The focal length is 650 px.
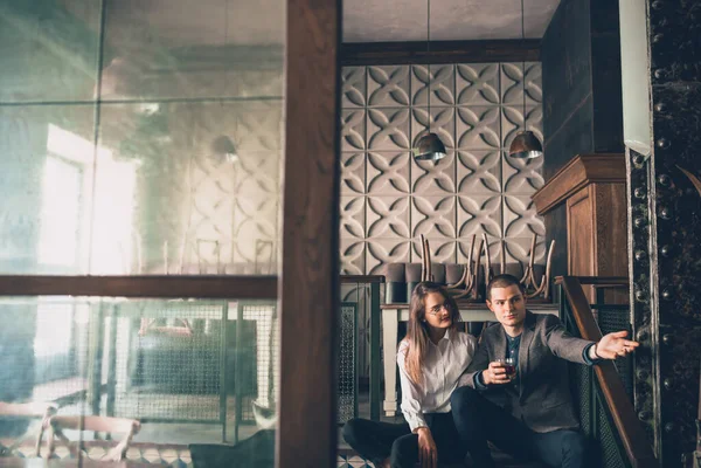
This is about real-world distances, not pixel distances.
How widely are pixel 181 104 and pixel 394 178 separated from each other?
237 inches

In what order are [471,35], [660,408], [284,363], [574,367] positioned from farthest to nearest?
[471,35]
[574,367]
[660,408]
[284,363]

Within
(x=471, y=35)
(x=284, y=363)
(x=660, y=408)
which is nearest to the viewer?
(x=284, y=363)

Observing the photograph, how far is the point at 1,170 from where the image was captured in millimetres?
1430

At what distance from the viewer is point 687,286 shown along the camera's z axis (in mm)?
2338

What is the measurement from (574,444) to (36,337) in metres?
2.11

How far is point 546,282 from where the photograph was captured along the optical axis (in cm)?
489

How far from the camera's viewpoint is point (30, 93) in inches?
56.7

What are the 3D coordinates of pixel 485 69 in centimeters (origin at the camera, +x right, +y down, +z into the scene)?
(153, -186, 734)

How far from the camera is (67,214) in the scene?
1404 mm

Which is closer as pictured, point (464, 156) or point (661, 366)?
point (661, 366)

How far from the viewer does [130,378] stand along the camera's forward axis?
4.54 ft

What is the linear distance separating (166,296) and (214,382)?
0.69 ft

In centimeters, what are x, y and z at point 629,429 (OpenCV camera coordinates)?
(95, 67, 222)

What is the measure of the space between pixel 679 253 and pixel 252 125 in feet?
5.68

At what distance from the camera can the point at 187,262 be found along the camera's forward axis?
136cm

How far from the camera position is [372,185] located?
7.34 metres

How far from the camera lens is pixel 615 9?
5.27 metres

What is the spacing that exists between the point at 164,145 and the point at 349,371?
311 cm

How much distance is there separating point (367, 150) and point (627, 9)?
16.0 ft

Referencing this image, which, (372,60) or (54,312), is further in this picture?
(372,60)

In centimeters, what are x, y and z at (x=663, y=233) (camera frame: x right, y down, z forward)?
(113, 0, 235)

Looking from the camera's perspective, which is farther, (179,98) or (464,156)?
(464,156)
